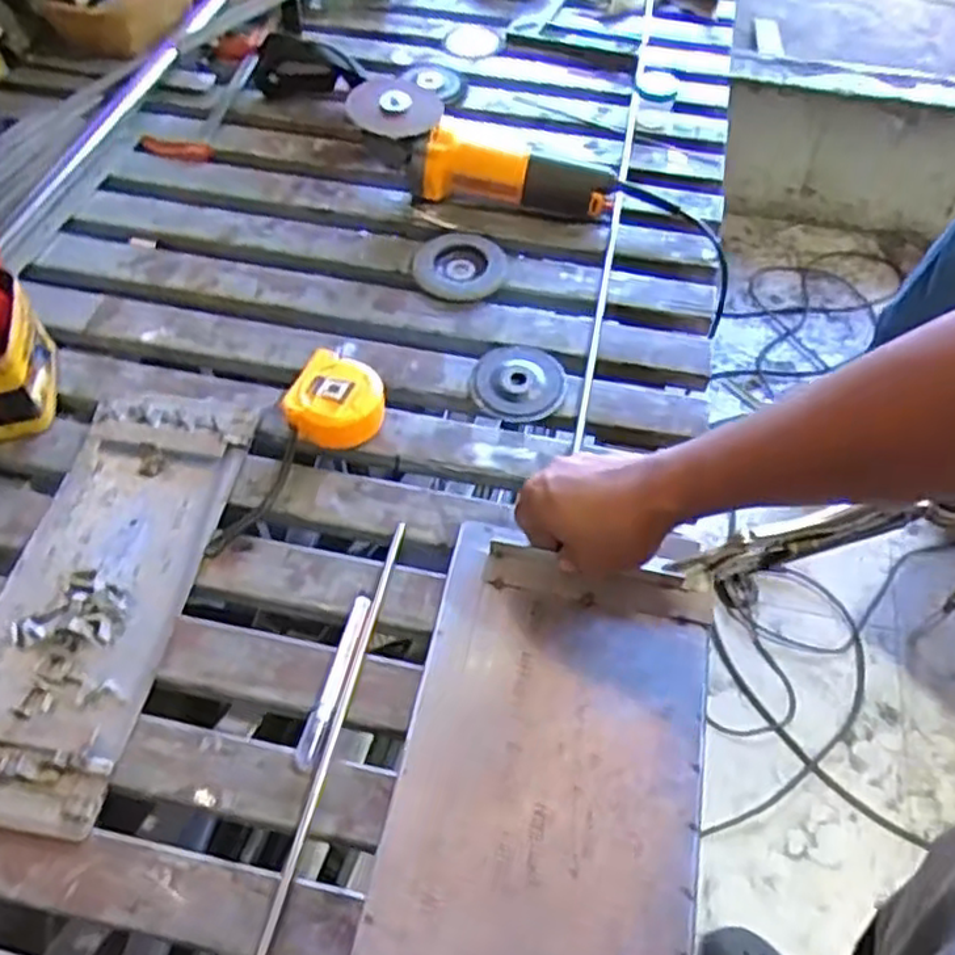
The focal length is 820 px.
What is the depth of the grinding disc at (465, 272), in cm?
82.8
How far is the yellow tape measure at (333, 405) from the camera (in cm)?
71.3
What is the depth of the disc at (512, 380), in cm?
75.4
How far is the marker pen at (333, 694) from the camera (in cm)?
58.4
